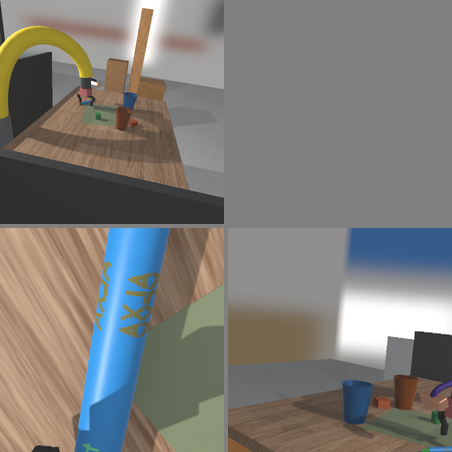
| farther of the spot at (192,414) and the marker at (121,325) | the spot at (192,414) |
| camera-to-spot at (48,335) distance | 123 mm |
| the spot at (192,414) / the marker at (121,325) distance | 46 mm |
